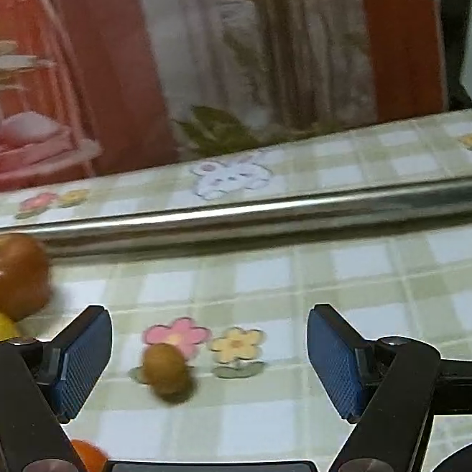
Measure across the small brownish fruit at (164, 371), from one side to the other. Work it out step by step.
Actual size ≈ 2.4 cm
Edges: (144, 379), (187, 364)
Size in the image = √((187 − 144)² + (379 − 364)²) = 46 px
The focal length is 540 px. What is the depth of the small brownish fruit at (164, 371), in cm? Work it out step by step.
Depth = focal length × actual size / size in the image = 540 × 2.4 / 46 = 28.2 cm
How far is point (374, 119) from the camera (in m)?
0.715
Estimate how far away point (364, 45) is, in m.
0.675
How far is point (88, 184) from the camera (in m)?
0.559
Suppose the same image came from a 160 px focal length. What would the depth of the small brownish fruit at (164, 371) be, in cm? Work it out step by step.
Depth = focal length × actual size / size in the image = 160 × 2.4 / 46 = 8.3 cm
